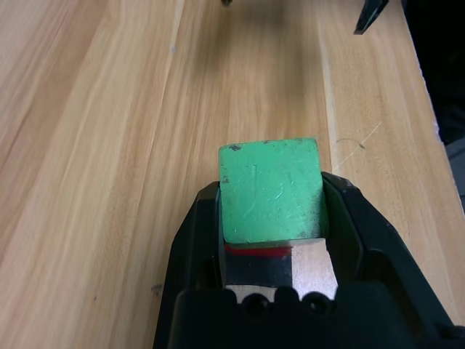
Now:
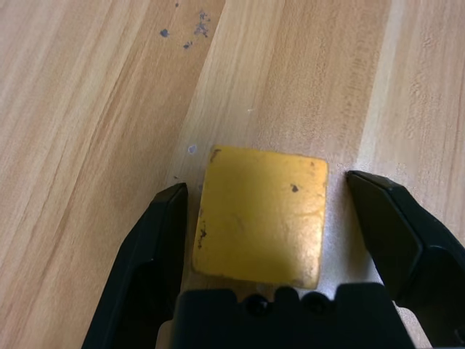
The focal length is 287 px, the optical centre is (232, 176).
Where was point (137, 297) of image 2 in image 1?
on the gripper
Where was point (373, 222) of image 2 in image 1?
on the gripper
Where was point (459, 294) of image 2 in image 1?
on the gripper
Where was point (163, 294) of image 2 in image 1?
on the gripper
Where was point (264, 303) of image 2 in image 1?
on the gripper
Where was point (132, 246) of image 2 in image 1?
on the gripper
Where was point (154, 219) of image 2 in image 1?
on the gripper
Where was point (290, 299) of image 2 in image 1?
on the gripper
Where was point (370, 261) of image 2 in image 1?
on the gripper
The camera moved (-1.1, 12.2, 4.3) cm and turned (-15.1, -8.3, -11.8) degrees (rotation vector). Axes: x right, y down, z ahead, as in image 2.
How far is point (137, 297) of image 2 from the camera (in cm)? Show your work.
Same point in image 1: it moves with the camera, so can't triangulate
Depth by eye ~ 7.4 cm
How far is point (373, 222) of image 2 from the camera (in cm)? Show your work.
Same point in image 1: it moves with the camera, so can't triangulate
Depth by eye ~ 10.1 cm
